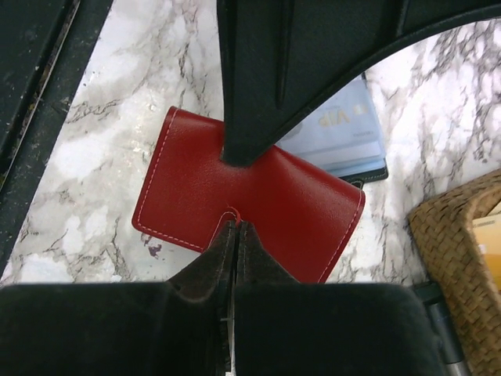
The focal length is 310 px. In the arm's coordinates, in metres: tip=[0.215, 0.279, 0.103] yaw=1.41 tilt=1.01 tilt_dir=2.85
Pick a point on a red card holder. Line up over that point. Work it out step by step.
Red card holder: at (303, 211)
Spot straight below the gripper: (223, 231)
Offset right in the picture ≈ 0.029 m
Offset up in the picture ≈ 0.009 m
Picture right, in the arm's axes = (cos(yaw), sin(yaw)) = (cos(1.41), sin(1.41)) = (0.160, 0.987)
Picture up, in the arm's axes = (-sin(yaw), cos(yaw)) = (-0.987, 0.160)
Move = offset right × picture right + offset up × picture up = 0.029 × (0.160, 0.987) + 0.009 × (-0.987, 0.160) = (-0.004, 0.030) m
Target = tip + move = (0.215, 0.279) + (-0.004, 0.030) = (0.211, 0.309) m
Length of the move = √((-0.004)² + 0.030²) = 0.030 m
Lined up to begin with (within 0.02 m)? 0.030 ≥ 0.02, so no
